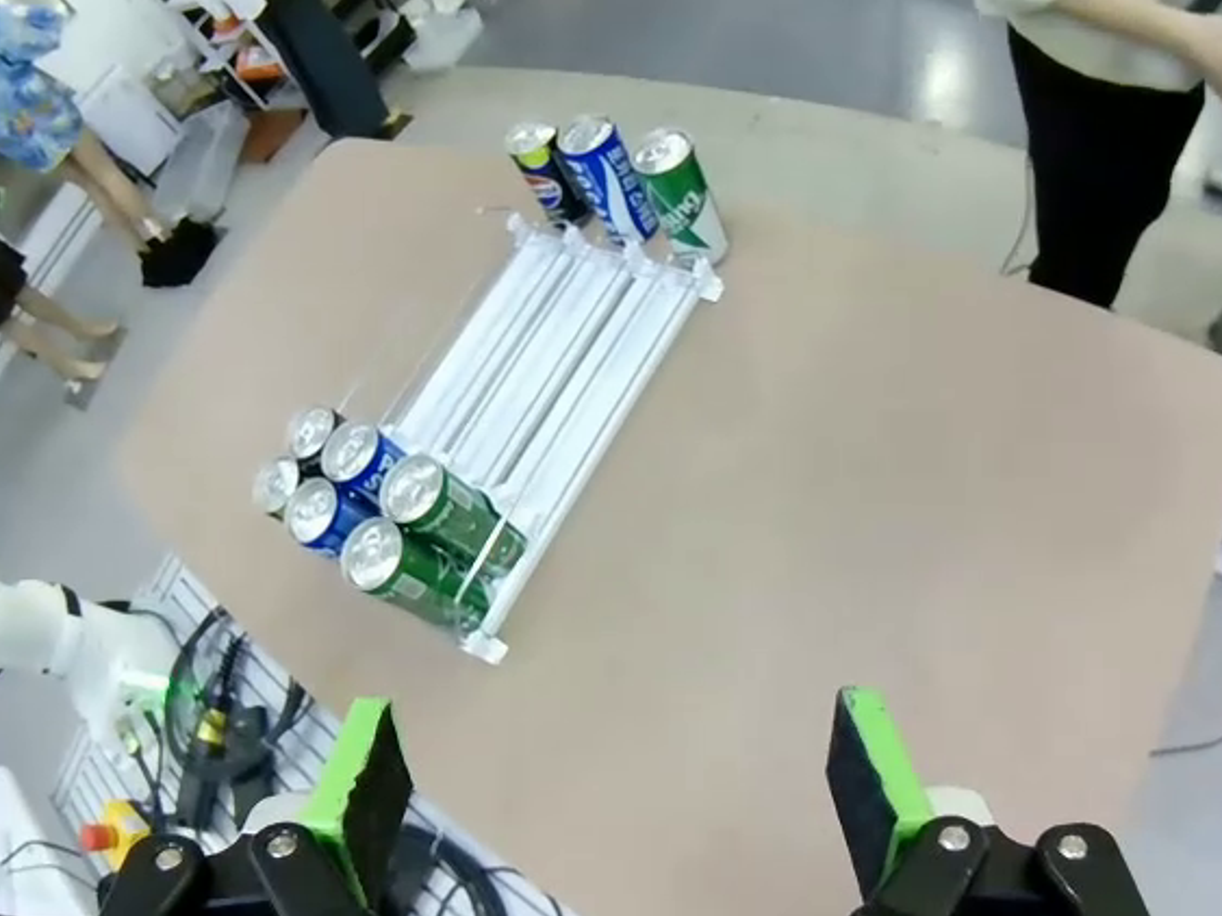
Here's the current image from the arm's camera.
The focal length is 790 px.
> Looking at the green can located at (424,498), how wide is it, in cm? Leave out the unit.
4.8
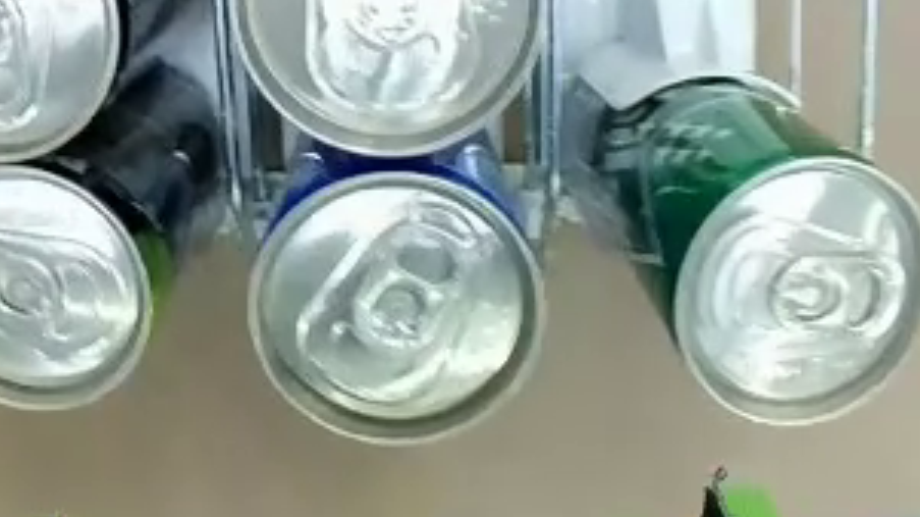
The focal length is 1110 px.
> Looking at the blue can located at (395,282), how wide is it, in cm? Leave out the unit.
5.1
